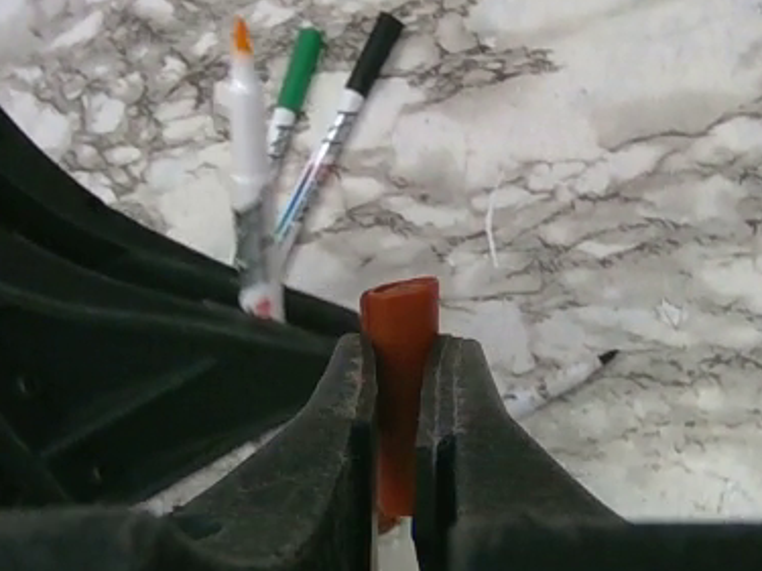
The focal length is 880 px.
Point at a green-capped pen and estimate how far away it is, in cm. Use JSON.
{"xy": [307, 47], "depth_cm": 41.8}
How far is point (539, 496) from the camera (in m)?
0.081
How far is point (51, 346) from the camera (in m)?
0.210
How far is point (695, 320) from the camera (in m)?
0.308
